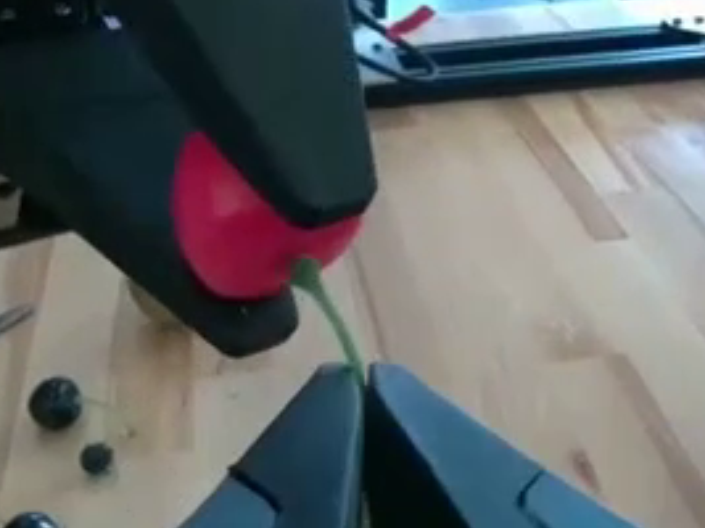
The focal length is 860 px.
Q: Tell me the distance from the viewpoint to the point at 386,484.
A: It's about 8.8 cm away.
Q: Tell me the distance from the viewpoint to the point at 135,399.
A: It's about 42.0 cm away.
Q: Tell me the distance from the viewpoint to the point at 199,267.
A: It's about 10.8 cm away.
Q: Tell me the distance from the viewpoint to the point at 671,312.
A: It's about 47.0 cm away.
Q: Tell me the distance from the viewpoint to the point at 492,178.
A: It's about 58.6 cm away.
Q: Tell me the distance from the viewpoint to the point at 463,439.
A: It's about 8.3 cm away.
